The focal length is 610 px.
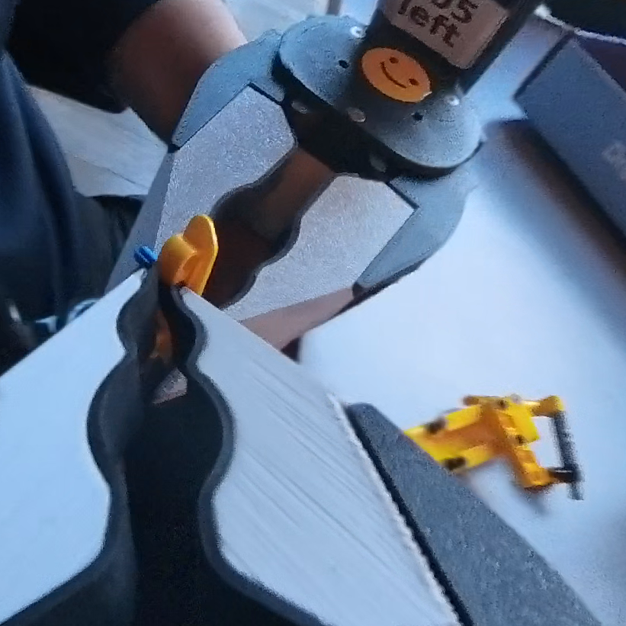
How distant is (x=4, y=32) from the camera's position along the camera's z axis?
7.95 inches

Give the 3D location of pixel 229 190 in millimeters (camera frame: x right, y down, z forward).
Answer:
(-25, -34, 174)

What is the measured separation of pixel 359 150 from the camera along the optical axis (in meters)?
0.210

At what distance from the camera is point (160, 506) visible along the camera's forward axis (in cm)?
20.9

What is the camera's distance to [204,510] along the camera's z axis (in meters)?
0.077

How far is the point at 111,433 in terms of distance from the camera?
3.54 inches

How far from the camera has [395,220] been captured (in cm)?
19.6

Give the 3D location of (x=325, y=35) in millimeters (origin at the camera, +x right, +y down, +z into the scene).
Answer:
(1, -94, 224)

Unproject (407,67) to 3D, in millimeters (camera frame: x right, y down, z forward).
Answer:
(28, -84, 231)

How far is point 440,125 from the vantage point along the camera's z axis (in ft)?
0.726

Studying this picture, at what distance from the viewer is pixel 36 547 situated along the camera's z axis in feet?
0.215

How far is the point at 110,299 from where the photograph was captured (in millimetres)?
118
